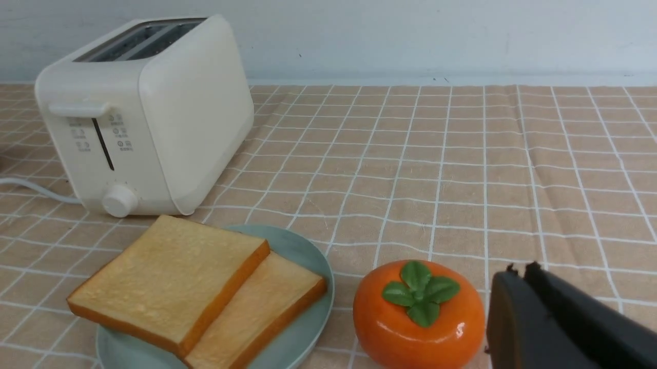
**From this vantage point, how far off is the point at 565,249? Give it in centimetres. Use a full sentence.**
The point at 565,249 lies at roughly 40.9 centimetres from the camera.

**Which lies at a shorter distance from the camera: the point at 411,296 or the point at 169,200? Use a full sentence.**
Of the point at 411,296 and the point at 169,200, the camera is closer to the point at 411,296.

**What depth does the camera see the point at 322,282 at? Give it in centimetres. Use a full sentence.**
The estimated depth of the point at 322,282 from the camera is 38.0 centimetres.

**Which is nearer to the camera, would you say: the point at 205,97 or the point at 403,139? Use a full sentence.**
Of the two, the point at 205,97 and the point at 403,139, the one nearest the camera is the point at 205,97.

**Distance, the point at 169,200 to the point at 411,296? Give it in centimetres. Use a full sentence.**
The distance separating the point at 169,200 and the point at 411,296 is roughly 27.3 centimetres.

**How far is the point at 304,207 from where the picture was taken? Give it in centimetres. Use a full sentence.**
From the viewpoint of this photo, the point at 304,207 is 50.3 centimetres away.

